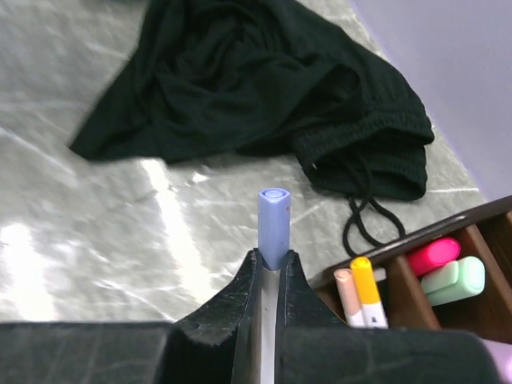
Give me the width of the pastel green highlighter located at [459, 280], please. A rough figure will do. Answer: 22mm
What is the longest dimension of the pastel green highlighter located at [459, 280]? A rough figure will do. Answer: 41mm
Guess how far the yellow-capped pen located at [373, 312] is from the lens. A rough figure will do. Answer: 228mm
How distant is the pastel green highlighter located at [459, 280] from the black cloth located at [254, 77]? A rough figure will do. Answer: 261mm
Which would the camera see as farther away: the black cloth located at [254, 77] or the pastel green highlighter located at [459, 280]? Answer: the black cloth
